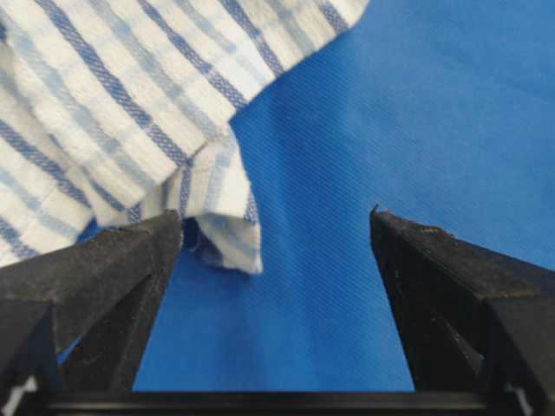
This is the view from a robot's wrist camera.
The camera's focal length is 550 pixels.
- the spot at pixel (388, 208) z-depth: 0.207 meters
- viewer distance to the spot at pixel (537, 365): 0.083 meters
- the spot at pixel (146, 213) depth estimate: 0.189 meters
